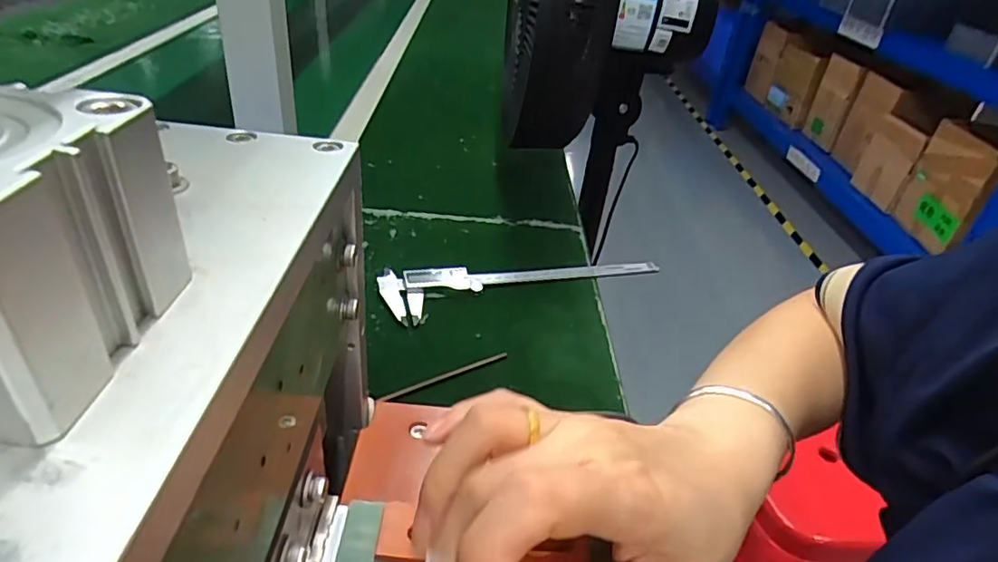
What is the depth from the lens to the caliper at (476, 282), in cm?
58.1
